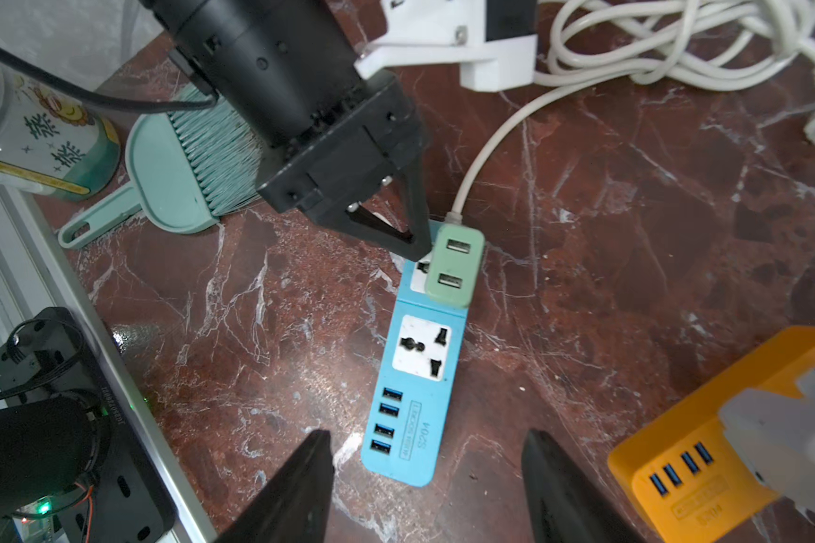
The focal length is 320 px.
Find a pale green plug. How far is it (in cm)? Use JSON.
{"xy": [453, 265], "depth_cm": 17.0}
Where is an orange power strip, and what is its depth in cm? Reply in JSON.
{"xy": [696, 443], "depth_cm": 18.7}
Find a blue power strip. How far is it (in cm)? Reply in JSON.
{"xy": [420, 369], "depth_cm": 20.9}
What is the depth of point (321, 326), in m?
0.250
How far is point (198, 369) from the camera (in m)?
0.256
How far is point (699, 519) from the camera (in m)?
0.182
